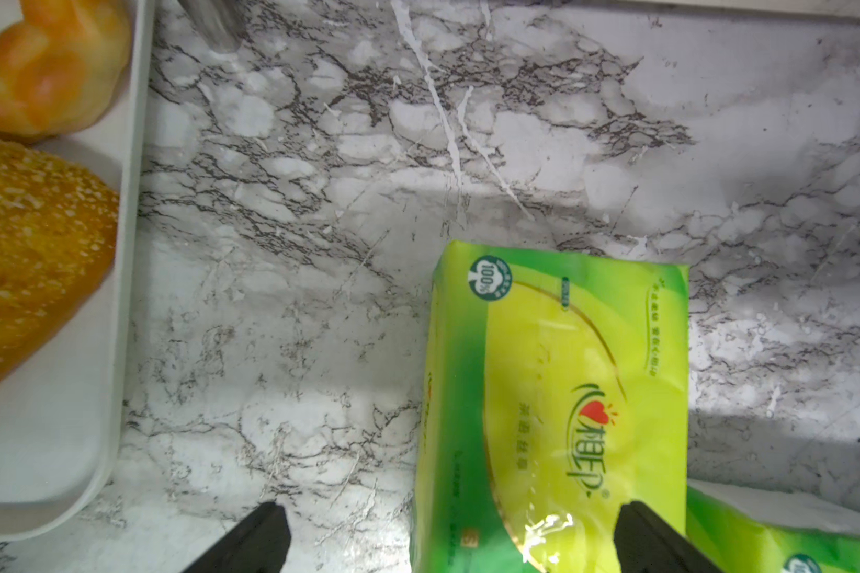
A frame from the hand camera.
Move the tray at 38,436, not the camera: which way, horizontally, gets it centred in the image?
Right

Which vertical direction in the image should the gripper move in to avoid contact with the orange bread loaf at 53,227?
Down

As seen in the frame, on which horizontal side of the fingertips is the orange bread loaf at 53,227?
Left

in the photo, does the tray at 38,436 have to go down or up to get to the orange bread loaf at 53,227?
Up

